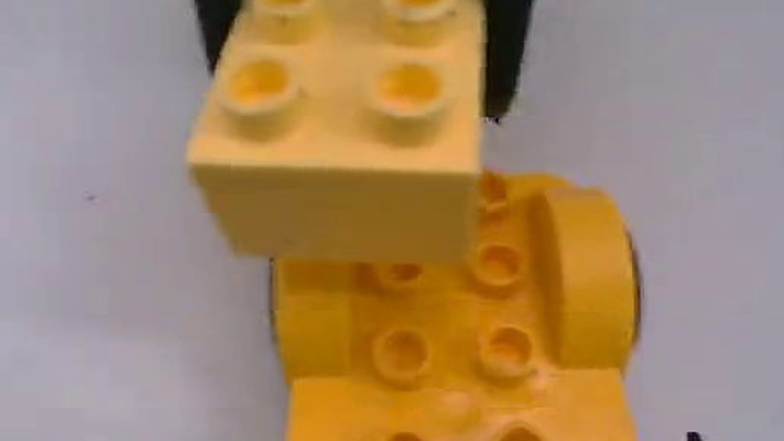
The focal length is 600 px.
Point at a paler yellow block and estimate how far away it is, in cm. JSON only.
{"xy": [335, 143], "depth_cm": 6.5}
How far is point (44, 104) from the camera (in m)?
0.161
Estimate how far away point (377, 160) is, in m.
0.064
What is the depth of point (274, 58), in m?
0.068
